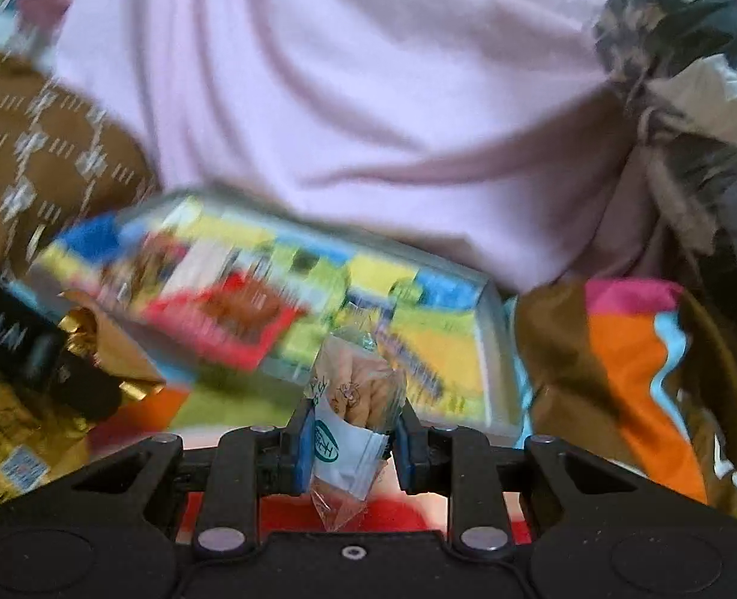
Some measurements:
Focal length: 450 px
[request] Estimate how far the white label at (x=349, y=429) lies from the spot at (x=122, y=18) in the physical scene. Use centimetres. Return JSON.
[reply] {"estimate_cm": 57.4}
[request] The white label at (x=349, y=429) or the spot at (x=141, y=63), farther from camera? Return JSON.
[reply] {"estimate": "spot at (x=141, y=63)"}
[request] Depth estimate for the spot at (x=472, y=308), please. Use centimetres. Return JSON.
[reply] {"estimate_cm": 44.6}
[request] How far does the camera sit from the spot at (x=204, y=263), in centimetres? Return JSON.
[reply] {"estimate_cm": 32.7}
[request] Give me the depth of the spot at (x=692, y=361). Use centimetres. Return JSON.
[reply] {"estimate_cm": 29.2}
[request] Depth reading at the spot at (x=563, y=243), in centimetres? Return JSON.
[reply] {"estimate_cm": 47.3}
[request] Estimate how far from the lens the spot at (x=390, y=249) is. Use centimetres. Return JSON.
[reply] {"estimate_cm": 46.4}
[request] From where this photo was taken, how far away is the spot at (x=122, y=18), in centimetres? Return JSON.
[reply] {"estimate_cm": 41.9}
